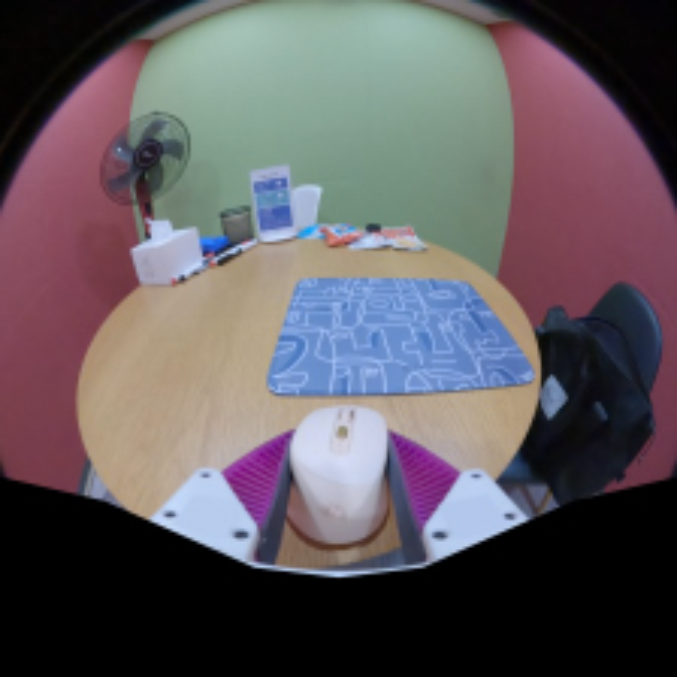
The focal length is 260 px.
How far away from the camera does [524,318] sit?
34.4 cm

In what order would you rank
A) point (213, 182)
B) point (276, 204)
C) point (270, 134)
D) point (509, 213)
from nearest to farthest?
point (276, 204)
point (270, 134)
point (213, 182)
point (509, 213)

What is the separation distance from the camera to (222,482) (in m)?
0.090

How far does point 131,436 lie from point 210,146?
4.772ft

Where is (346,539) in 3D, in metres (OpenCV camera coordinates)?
(0.004, 0.125, 0.127)

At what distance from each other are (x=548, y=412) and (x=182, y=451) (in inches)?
23.08

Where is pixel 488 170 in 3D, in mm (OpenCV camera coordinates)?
(910, -1018, 1169)

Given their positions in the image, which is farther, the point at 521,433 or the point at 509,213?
the point at 509,213

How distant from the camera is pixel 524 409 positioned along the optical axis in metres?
0.213

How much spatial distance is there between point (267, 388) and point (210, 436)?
76 millimetres

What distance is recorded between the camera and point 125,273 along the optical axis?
114.4 centimetres

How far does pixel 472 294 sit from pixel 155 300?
584 millimetres

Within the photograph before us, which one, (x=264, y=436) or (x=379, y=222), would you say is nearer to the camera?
(x=264, y=436)

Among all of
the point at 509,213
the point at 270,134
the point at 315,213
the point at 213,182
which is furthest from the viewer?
the point at 509,213

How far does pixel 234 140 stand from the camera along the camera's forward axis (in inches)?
39.35

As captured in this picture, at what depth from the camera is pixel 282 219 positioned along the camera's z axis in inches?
24.33

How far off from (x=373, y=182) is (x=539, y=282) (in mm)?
1118

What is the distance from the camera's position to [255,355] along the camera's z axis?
0.958ft

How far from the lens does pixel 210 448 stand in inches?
7.63

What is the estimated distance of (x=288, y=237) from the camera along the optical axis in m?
0.639

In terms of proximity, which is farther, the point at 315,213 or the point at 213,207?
the point at 213,207

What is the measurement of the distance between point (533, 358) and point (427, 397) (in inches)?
6.77

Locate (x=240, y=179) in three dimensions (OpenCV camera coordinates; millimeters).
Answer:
(-524, -837, 1149)
